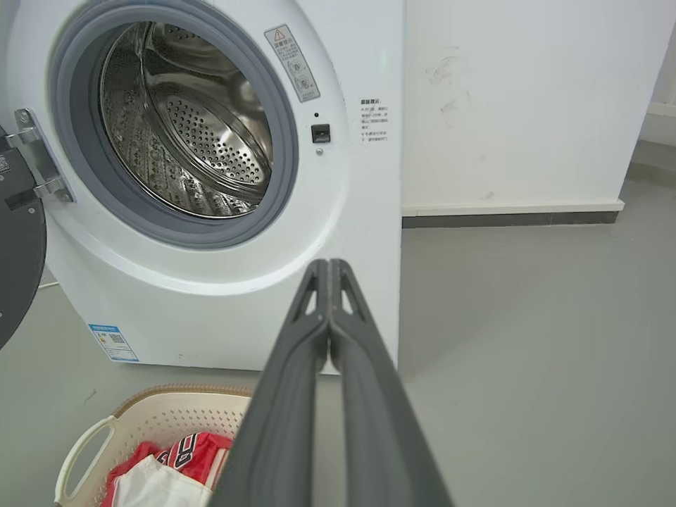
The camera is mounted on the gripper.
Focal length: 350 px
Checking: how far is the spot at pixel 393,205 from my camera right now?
Around 44.8 cm.
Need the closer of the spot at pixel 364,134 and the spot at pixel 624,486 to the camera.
That would be the spot at pixel 364,134.
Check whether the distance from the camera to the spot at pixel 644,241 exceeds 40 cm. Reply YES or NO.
YES.
